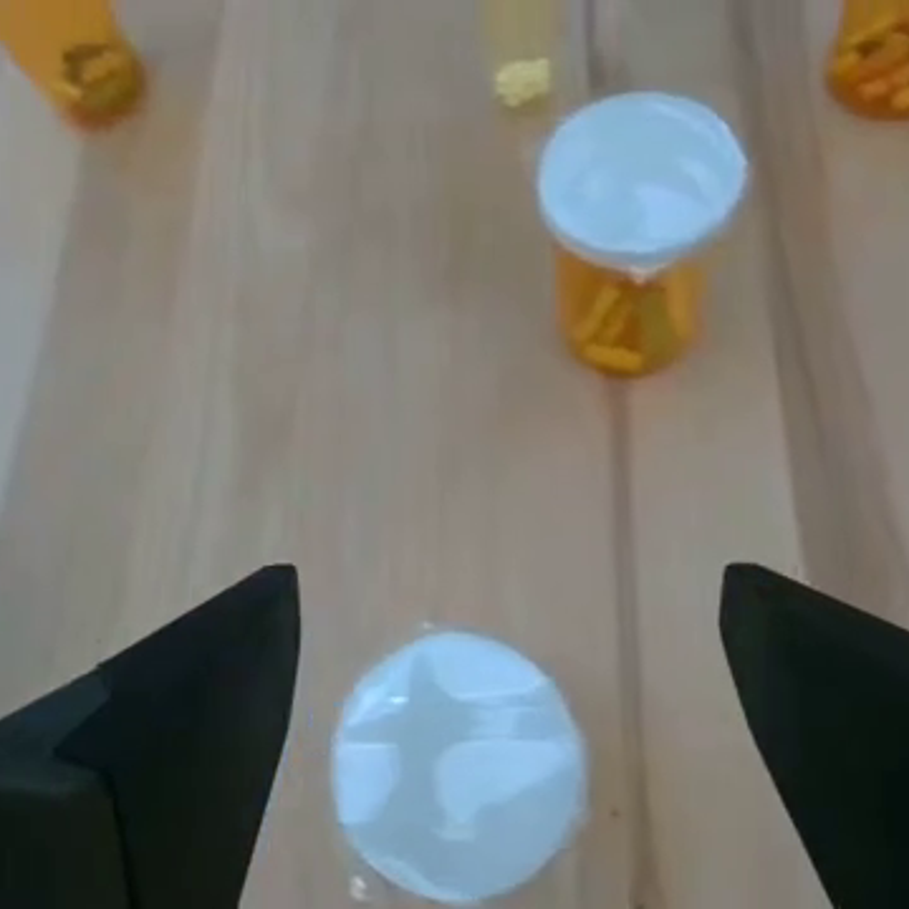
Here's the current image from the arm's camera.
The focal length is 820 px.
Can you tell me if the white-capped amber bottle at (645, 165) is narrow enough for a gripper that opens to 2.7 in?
Yes
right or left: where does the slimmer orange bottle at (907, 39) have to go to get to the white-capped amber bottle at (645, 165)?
left
